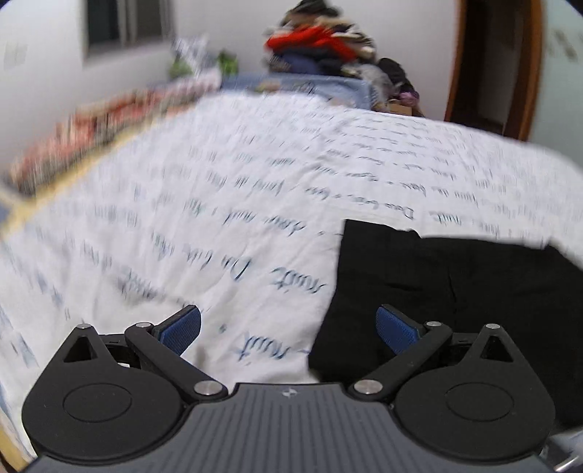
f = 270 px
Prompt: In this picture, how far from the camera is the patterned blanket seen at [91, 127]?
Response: Somewhere near 31.2 inches.

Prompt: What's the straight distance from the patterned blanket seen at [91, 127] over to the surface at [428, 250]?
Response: Looks like 46.0 inches.

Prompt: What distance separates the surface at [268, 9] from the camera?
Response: Somewhere near 77.6 inches.

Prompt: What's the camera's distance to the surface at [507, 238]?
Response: Roughly 10.4 inches.

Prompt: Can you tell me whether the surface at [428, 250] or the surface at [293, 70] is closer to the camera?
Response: The surface at [428, 250] is closer to the camera.

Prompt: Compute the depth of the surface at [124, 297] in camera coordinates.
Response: The surface at [124, 297] sits about 7.8 inches away.

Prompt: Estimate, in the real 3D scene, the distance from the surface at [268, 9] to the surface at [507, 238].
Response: I get 115.1 inches.

